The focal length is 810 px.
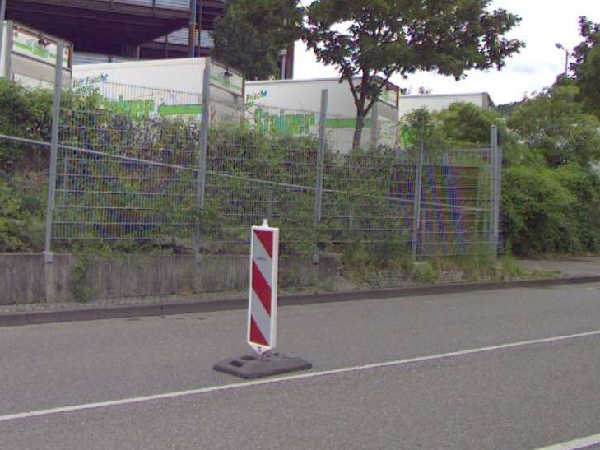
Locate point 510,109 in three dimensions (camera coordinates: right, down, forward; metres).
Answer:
(6.23, -3.43, 26.89)

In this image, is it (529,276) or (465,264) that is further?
(529,276)

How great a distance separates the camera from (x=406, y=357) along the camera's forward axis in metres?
8.18

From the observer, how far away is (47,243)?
1013 cm

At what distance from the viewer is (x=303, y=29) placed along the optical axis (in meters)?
19.1

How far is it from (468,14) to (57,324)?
12.8m

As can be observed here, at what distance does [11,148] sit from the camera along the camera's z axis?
12.8m

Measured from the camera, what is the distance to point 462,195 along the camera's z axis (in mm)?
16954

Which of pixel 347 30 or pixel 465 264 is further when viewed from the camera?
pixel 347 30

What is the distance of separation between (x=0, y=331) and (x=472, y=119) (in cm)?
1764

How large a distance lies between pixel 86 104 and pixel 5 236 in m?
4.50

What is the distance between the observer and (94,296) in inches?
401

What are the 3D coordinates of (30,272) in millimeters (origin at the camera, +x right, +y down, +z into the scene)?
(-3364, 593, 9831)

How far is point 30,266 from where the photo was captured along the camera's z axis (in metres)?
9.80

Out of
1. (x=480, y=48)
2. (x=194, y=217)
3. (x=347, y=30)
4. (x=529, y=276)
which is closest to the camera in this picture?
(x=194, y=217)

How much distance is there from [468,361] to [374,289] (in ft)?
18.7

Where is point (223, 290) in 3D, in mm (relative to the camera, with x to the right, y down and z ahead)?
(-1107, 907, 11656)

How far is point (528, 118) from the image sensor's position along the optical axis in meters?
26.7

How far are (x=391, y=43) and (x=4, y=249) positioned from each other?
10.3 metres

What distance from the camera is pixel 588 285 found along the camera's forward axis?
55.1 ft

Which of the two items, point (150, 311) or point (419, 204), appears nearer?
point (150, 311)

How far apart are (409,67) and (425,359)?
516 inches

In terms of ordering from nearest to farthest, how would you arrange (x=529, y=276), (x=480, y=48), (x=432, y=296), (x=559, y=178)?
(x=432, y=296), (x=529, y=276), (x=480, y=48), (x=559, y=178)
